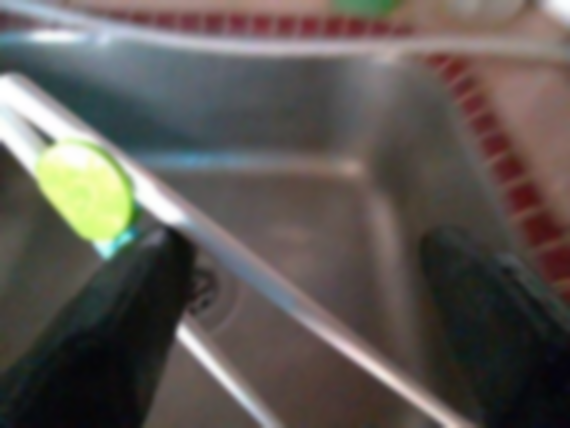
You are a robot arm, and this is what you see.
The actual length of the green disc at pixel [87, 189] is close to 3 cm.
